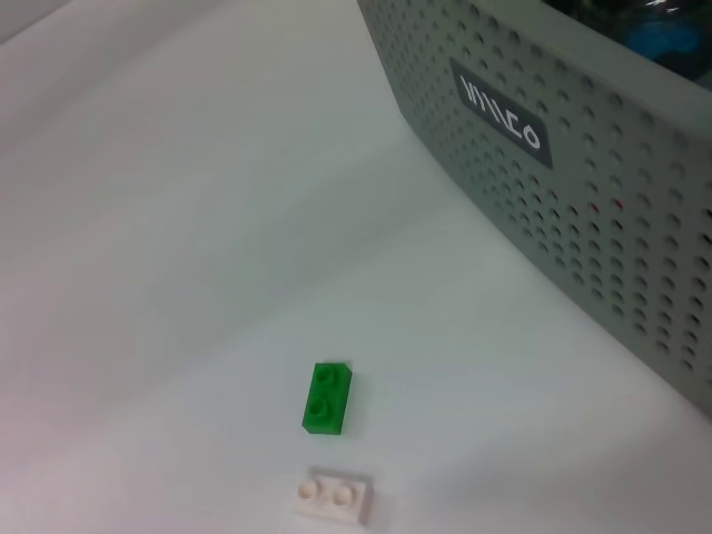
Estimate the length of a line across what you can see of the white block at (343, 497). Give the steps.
True span ~ 3.1 cm
Edges: (297, 491), (372, 502)
Apparent span = sqrt((372 - 297)**2 + (502 - 491)**2) = 76 px
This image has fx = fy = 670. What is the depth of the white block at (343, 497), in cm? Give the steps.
Depth = focal length * true span / apparent span = 670 * 3.1 / 76 = 27.3 cm
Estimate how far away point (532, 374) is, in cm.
28.7
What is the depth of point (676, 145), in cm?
15.8
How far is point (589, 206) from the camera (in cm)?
21.8
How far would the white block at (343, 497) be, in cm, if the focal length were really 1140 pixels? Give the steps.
Depth = focal length * true span / apparent span = 1140 * 3.1 / 76 = 46.5 cm
